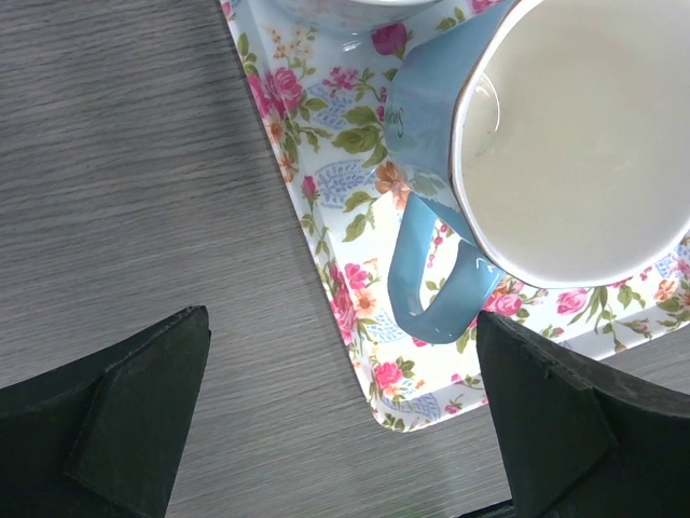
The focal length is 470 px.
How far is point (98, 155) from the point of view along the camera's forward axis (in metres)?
0.207

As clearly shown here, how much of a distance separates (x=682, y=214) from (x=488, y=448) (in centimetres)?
22.3

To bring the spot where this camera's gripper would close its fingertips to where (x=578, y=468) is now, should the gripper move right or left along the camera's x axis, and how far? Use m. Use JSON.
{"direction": "right", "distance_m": 0.044}

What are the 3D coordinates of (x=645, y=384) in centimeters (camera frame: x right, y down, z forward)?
(5.5, 2.3, 8.5)

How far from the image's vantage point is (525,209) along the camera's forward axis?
0.491 feet

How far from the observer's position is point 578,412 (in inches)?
3.30

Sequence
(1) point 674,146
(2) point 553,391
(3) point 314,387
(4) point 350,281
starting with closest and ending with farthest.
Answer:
(2) point 553,391
(1) point 674,146
(4) point 350,281
(3) point 314,387

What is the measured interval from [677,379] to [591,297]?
0.354 feet

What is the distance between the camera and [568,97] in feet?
0.505

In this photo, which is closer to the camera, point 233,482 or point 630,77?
point 630,77

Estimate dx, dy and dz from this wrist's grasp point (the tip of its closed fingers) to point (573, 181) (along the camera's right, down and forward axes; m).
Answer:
(0.075, -0.044, 0.000)

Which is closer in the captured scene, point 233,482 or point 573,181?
point 573,181

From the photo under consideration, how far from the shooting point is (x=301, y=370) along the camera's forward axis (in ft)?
0.857

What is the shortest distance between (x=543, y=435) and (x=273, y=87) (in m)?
0.172

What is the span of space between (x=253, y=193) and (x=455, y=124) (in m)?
0.136

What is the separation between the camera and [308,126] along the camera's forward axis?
21.6cm

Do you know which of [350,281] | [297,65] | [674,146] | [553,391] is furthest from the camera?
[350,281]

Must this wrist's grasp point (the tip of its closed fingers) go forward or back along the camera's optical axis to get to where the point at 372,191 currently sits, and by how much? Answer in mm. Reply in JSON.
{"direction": "forward", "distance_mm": 82}

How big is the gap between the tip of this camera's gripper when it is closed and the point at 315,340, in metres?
0.111

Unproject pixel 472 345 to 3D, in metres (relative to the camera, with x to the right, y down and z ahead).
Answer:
(0.075, 0.051, 0.271)

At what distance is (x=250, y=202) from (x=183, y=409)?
119mm

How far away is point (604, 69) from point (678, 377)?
0.266m

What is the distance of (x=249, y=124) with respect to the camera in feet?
0.699

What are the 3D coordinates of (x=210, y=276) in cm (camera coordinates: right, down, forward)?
(-6.7, 0.9, 23.4)

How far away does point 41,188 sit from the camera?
0.681ft

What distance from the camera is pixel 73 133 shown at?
202 millimetres
